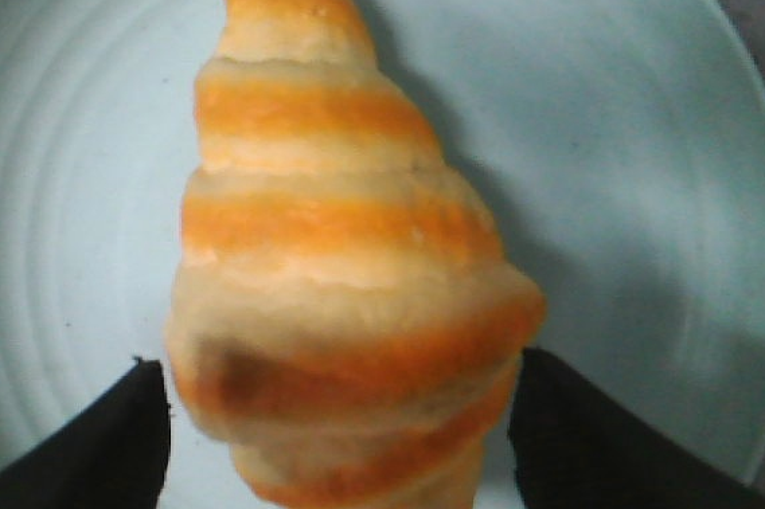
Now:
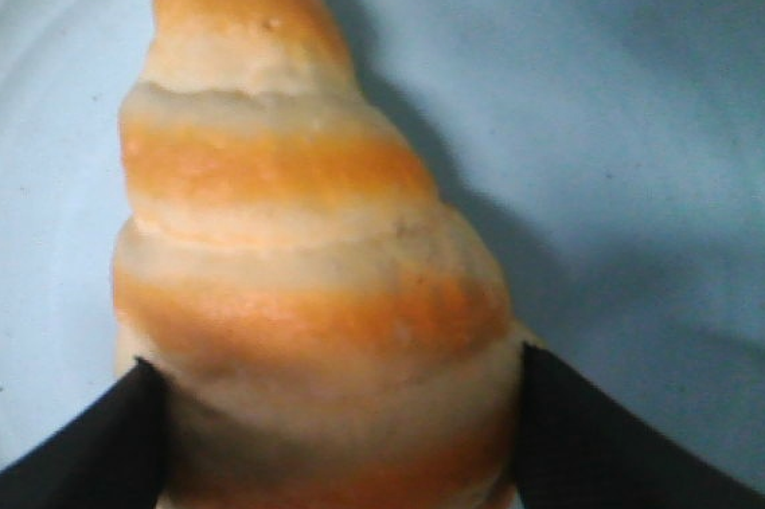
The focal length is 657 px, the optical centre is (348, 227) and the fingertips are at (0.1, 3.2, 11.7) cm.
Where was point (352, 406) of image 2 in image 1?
[377, 290]
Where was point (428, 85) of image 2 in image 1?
[433, 72]
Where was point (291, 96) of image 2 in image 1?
[333, 63]
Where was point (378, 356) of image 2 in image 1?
[399, 252]
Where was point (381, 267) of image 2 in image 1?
[401, 189]
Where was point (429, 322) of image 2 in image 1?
[437, 231]
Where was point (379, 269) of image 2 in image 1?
[400, 189]
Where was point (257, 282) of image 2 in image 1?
[309, 194]
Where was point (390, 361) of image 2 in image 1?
[408, 257]
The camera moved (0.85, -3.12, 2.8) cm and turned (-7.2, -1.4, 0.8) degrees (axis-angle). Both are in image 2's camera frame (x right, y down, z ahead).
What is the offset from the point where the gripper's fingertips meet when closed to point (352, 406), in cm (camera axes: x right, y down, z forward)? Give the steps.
Match in image 1: (377, 290)
Lens distortion: small
Corrected for the turn = (377, 290) rotated by (7.2, 1.4, -0.8) degrees = (393, 207)
Disparity in y = 207 - 406 = -199 px
Pixels from centre = 207 - 227 = -20 px
Depth = (focal length * move down - pixels from centre * move ahead) / disparity = (657 * (-3.12) - (-20) * 2.8) / (-199) = (-2049.84 - (-56)) / (-199) = -1993.84 / (-199) = 10.0 cm
Right of the camera = (x - centre x) * depth / focal length = (352 - 348) * 10.0 / 657 = 0.1 cm
Down from the camera = (y - centre y) * depth / focal length = (406 - 227) * 10.0 / 657 = 2.7 cm
Offset = (right, down, depth) - fingertips = (0.1, 2.7, 10.0) - (0.1, 3.2, 11.7) = (0.0, -0.5, -1.7) cm
Would the fingertips close on that exact spot? maybe
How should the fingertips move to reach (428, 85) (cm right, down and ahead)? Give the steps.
Match in image 1: (433, 72)
Lens distortion: small
Corrected for the turn = (433, 72) rotated by (7.2, 1.4, -0.8) degrees = (450, -20)
Disparity in y = -20 - 85 = -105 px
Pixels from centre = -20 - 227 = -247 px
Depth = (focal length * move down - pixels from centre * move ahead) / disparity = (657 * (-3.12) - (-247) * 2.8) / (-105) = (-2049.84 - (-691.6)) / (-105) = -1358.24 / (-105) = 12.9 cm
Right of the camera = (x - centre x) * depth / focal length = (428 - 348) * 12.9 / 657 = 1.6 cm
Down from the camera = (y - centre y) * depth / focal length = (85 - 227) * 12.9 / 657 = -2.8 cm
Offset = (right, down, depth) - fingertips = (1.6, -2.8, 12.9) - (0.1, 3.2, 11.7) = (1.5, -6.0, 1.2) cm
Would the fingertips close on that exact spot? no
